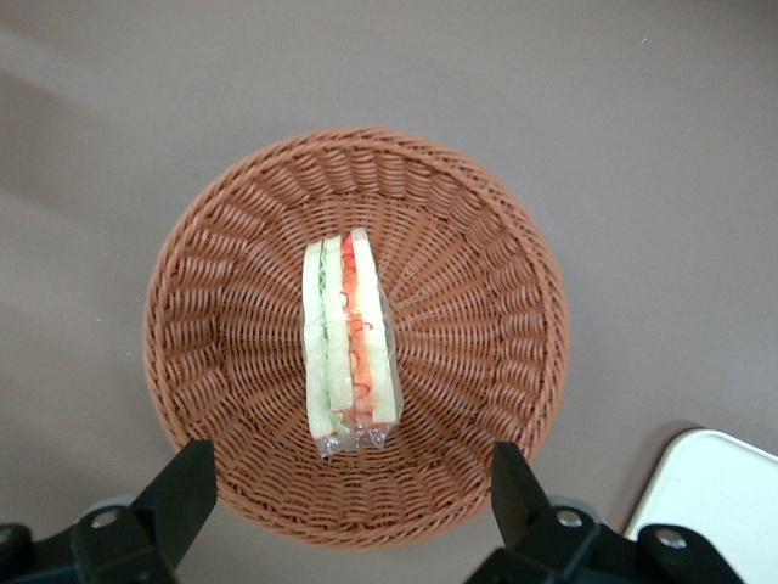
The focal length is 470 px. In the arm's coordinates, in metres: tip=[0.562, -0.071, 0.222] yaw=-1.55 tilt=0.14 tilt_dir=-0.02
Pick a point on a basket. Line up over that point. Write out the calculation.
Basket: at (471, 282)
Spot straight below the gripper: (368, 388)
Gap right in the image ≈ 0.075 m
Gap up in the image ≈ 0.057 m
Image right, in the arm's axes = (cos(yaw), sin(yaw)) = (cos(-1.55), sin(-1.55)) = (0.021, -1.000)
Image up, in the arm's axes = (-sin(yaw), cos(yaw)) = (1.000, 0.021)
Move = gap right * image right + gap up * image up = 0.075 * (0.021, -1.000) + 0.057 * (1.000, 0.021) = (0.059, -0.074) m
New position = tip + move = (0.562, -0.071) + (0.059, -0.074) = (0.621, -0.145) m
Length of the move = sqrt(0.059^2 + (-0.074)^2) = 0.095 m
Lined up before the move (within 0.02 m)? 0.095 >= 0.02, so no
